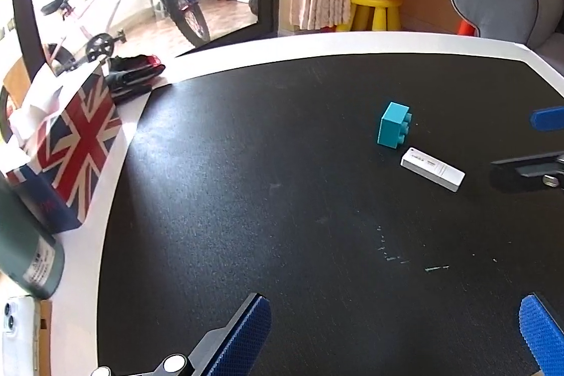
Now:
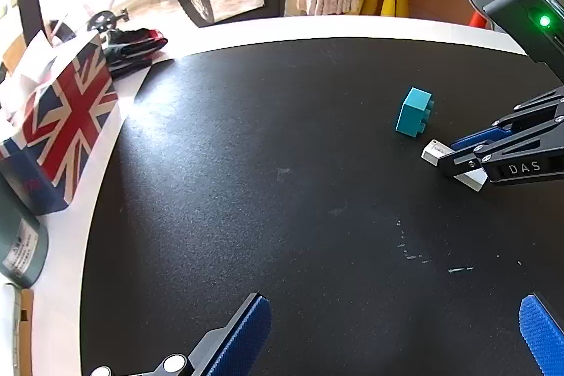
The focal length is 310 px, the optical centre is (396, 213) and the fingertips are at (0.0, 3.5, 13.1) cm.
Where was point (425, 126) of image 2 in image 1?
[404, 138]
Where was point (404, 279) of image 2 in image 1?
[386, 278]
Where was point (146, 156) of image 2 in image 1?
[152, 176]
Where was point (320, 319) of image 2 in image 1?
[310, 315]
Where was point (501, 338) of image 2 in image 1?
[475, 328]
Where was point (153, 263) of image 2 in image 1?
[162, 271]
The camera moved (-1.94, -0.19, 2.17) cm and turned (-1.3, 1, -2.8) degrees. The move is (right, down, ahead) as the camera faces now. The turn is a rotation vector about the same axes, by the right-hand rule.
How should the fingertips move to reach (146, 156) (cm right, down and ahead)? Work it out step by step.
In image 1: (152, 176)
Lens distortion: too large to triangulate
Estimated depth ≈ 20.1 cm
Right of the camera ≈ -21.7 cm
Down from the camera ≈ -5.0 cm
From the fingertips = (right, down, depth) - fingertips = (-21.7, -5.0, 20.1) - (0.0, 3.5, 13.1) = (-21.7, -8.5, 7.0) cm
If I closed now, would that point be between the fingertips? no
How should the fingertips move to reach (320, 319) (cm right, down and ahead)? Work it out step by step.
In image 1: (310, 315)
Lens distortion: too large to triangulate
Estimated depth ≈ 16.7 cm
Right of the camera ≈ -4.4 cm
Down from the camera ≈ 6.1 cm
From the fingertips = (right, down, depth) - fingertips = (-4.4, 6.1, 16.7) - (0.0, 3.5, 13.1) = (-4.4, 2.6, 3.6) cm
If I closed now, would that point be between the fingertips? no
